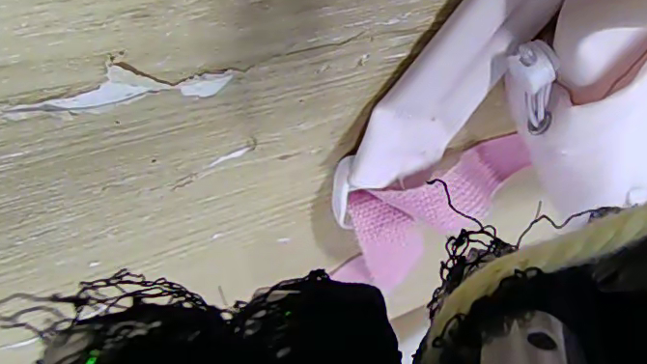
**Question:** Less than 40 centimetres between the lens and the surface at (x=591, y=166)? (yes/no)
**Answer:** yes

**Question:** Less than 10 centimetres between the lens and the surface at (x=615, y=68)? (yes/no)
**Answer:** no

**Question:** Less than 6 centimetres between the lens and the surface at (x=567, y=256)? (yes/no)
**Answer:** no

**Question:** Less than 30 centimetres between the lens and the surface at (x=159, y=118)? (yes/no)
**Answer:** yes

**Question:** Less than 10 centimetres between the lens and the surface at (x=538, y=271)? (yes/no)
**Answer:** yes

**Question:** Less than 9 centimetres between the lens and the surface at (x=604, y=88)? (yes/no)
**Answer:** no

